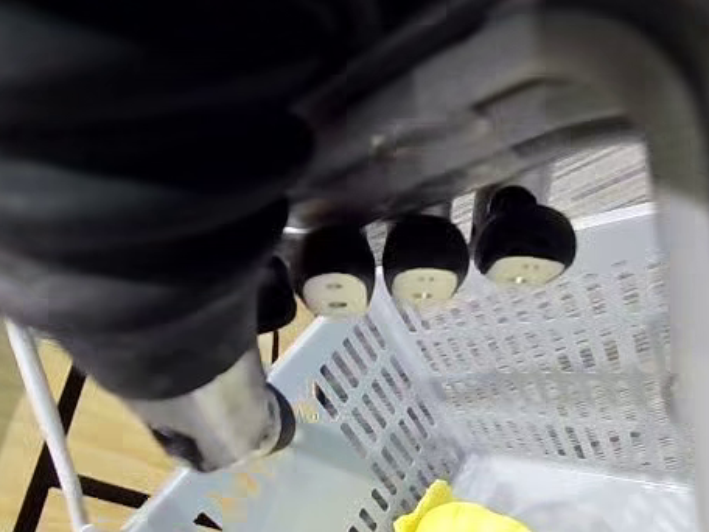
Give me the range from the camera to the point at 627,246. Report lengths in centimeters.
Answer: 24.1cm
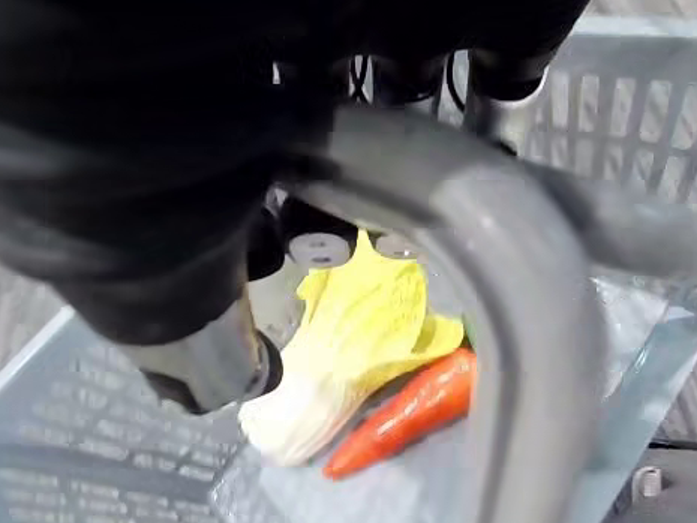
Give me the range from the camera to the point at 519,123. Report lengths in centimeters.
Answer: 12.2cm
